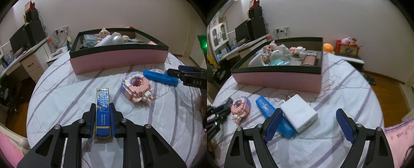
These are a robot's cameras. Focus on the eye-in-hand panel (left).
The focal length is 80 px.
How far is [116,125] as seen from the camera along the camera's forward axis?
73 mm

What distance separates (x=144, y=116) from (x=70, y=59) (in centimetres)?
17.4

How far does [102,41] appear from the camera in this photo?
18.2cm

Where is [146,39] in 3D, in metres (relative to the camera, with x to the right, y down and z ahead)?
(0.183, -0.184, 0.249)

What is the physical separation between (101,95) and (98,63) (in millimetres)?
79

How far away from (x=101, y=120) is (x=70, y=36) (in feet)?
4.332

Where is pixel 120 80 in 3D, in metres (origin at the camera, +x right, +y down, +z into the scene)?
(0.037, -0.009, 0.157)

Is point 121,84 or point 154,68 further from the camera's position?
point 154,68

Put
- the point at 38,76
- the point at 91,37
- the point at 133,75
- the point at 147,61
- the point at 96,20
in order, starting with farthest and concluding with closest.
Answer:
the point at 96,20 > the point at 38,76 > the point at 91,37 > the point at 147,61 > the point at 133,75

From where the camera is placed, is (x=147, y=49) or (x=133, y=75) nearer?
(x=133, y=75)

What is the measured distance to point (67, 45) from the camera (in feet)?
3.128

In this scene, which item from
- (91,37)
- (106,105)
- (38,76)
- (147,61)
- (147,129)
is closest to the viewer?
(147,129)

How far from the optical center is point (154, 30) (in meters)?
1.071

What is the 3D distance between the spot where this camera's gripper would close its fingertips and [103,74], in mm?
72

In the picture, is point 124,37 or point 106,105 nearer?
point 106,105

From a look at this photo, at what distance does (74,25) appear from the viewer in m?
0.898

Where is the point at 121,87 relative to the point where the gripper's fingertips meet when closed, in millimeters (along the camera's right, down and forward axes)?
(37, -31, 15)

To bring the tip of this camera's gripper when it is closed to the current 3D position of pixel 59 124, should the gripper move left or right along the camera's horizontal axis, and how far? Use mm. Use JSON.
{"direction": "left", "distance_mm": 69}

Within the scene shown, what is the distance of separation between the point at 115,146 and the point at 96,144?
25 millimetres

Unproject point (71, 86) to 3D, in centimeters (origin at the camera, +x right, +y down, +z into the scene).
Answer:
(-6.3, 0.2, 15.8)

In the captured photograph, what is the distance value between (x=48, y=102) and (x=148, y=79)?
8.52 inches

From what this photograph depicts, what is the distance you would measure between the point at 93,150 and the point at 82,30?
1.329m

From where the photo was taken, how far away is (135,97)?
0.113m

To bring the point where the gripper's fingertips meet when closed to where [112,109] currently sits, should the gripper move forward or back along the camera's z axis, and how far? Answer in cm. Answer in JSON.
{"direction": "back", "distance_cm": 2.9}

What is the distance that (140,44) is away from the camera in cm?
14.7

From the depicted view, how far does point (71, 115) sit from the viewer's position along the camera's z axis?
0.116 metres

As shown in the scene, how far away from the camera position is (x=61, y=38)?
3.235 ft
